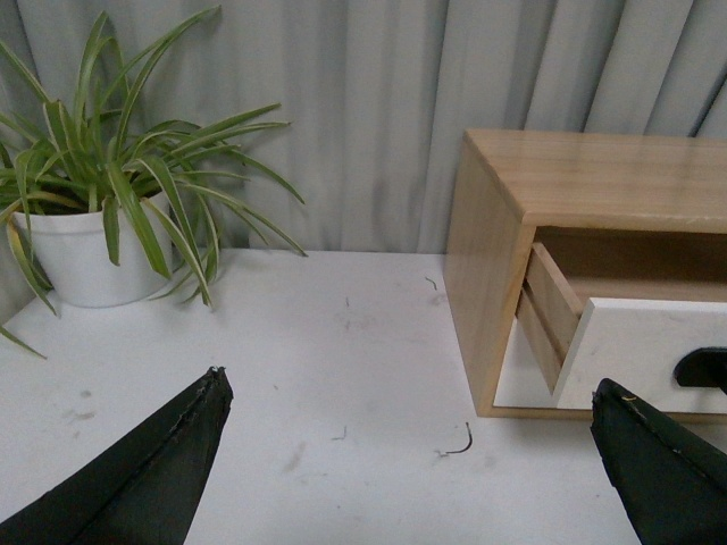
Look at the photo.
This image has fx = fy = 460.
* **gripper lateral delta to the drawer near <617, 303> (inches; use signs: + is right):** 5
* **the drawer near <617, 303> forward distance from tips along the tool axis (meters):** 0.13
